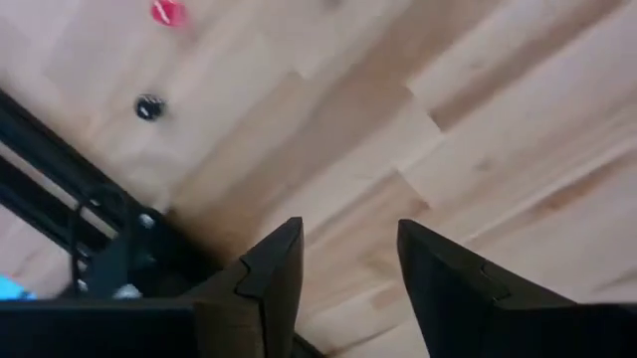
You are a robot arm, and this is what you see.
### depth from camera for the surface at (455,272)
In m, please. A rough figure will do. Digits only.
0.07

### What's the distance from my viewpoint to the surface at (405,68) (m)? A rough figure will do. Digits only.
0.21

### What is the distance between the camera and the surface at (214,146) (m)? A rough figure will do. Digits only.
0.24

